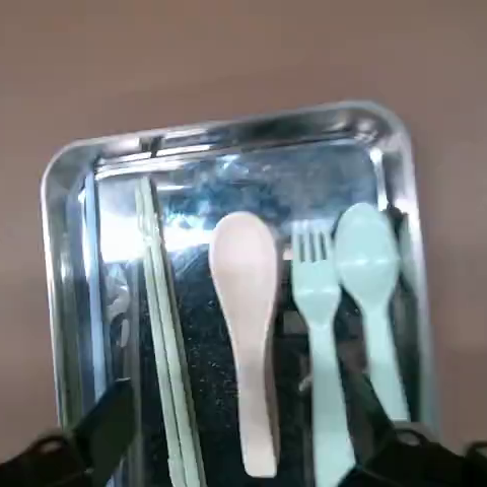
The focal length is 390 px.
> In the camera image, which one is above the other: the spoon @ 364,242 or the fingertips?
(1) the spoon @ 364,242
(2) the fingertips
1
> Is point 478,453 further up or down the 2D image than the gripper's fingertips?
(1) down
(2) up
1
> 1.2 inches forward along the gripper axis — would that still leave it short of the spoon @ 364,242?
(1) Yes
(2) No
1
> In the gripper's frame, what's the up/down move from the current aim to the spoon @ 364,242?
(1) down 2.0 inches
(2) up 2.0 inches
2
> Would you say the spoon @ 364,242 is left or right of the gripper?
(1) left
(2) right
2
